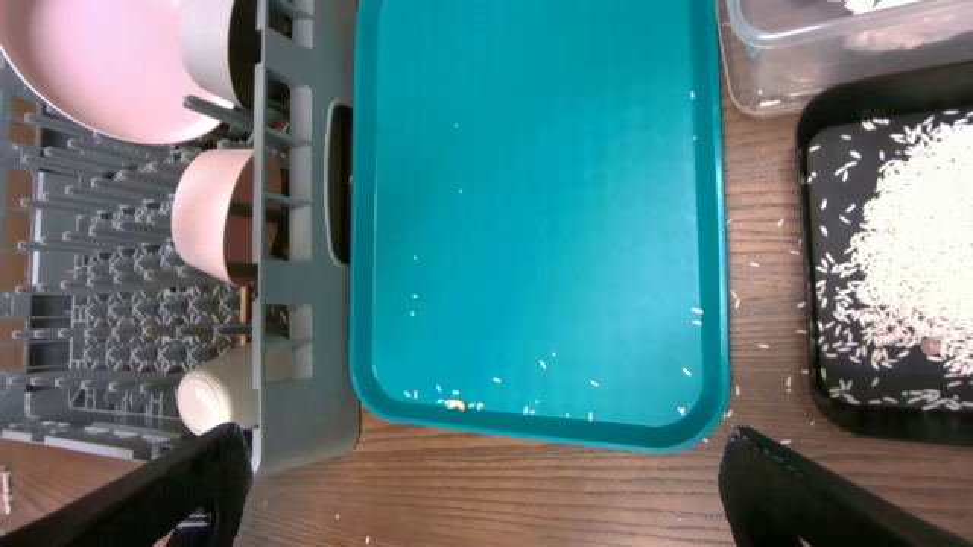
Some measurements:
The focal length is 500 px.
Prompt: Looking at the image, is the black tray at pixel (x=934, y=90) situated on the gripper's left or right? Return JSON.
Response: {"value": "right"}

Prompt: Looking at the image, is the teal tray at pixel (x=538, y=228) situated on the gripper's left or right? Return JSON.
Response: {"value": "right"}

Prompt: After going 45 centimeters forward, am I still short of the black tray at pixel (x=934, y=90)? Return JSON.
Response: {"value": false}

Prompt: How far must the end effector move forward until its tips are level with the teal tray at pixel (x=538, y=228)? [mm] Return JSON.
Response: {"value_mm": 286}

